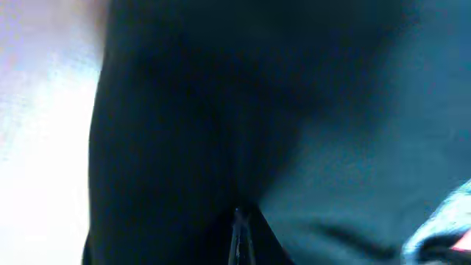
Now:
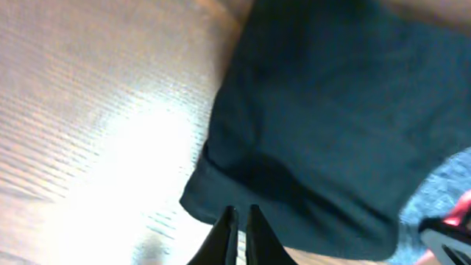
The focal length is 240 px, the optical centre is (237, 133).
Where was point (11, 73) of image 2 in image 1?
out of view
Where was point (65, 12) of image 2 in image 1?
out of view
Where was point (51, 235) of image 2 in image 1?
out of view
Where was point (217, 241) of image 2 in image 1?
on the gripper
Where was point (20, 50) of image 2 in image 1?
out of view
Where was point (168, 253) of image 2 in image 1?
out of view
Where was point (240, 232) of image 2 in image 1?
on the gripper
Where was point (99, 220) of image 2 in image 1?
out of view
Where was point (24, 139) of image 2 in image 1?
out of view
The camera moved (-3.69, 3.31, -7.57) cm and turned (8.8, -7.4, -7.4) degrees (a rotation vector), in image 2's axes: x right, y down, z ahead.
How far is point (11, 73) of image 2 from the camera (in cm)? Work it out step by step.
Same point in image 1: out of view, so can't triangulate
Depth by eye ≈ 16.1 cm
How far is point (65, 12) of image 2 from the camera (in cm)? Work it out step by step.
Same point in image 1: out of view, so can't triangulate
Depth by eye ≈ 15.4 cm
